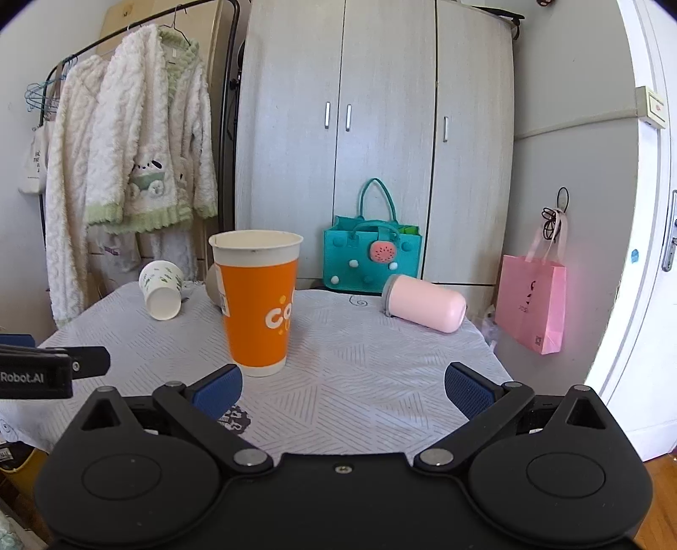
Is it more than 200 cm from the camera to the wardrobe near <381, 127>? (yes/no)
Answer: No
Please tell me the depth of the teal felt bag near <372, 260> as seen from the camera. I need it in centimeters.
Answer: 94.8 cm
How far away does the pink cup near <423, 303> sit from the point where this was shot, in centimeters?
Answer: 42.9 cm
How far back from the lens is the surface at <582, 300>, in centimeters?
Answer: 70.3 cm
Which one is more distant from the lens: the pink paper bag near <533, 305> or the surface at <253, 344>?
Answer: The pink paper bag near <533, 305>
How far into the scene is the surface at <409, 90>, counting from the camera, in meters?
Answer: 0.954 m
